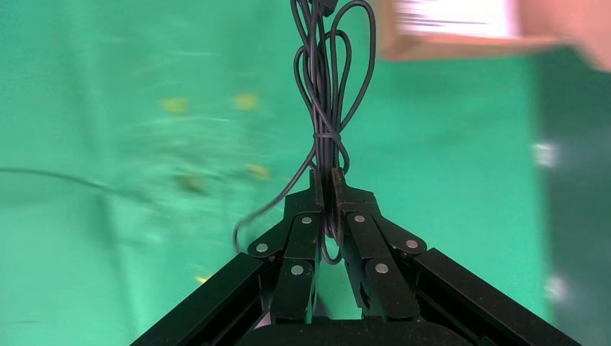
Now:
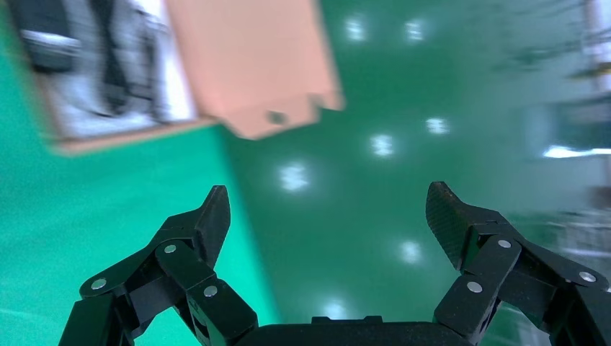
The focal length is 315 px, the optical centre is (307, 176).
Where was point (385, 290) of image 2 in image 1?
out of view
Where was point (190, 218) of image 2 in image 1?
on the gripper
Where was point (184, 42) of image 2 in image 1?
out of view
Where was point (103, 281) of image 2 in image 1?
on the gripper
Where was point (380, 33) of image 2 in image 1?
out of view
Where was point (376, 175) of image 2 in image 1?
out of view
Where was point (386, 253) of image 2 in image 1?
out of view
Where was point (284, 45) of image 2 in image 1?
out of view
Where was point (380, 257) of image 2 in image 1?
out of view
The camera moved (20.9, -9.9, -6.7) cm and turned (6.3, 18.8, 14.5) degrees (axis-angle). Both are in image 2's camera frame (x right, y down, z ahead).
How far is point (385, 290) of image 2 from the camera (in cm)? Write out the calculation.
Match in image 1: out of view, so can't triangulate
Estimated depth: about 65.5 cm
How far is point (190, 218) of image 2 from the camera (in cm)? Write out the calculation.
Match in image 1: it moves with the camera, so can't triangulate
Estimated depth: about 11.8 cm
